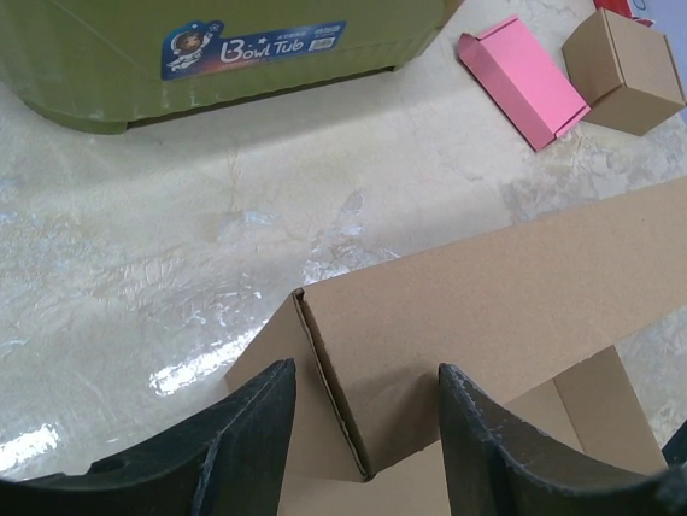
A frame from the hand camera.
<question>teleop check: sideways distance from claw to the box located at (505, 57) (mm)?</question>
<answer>Right 126 mm</answer>
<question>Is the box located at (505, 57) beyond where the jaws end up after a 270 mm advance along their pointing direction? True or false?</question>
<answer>True</answer>
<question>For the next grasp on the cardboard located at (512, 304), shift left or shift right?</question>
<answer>Right</answer>
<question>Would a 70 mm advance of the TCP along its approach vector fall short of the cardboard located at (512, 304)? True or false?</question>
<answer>False</answer>
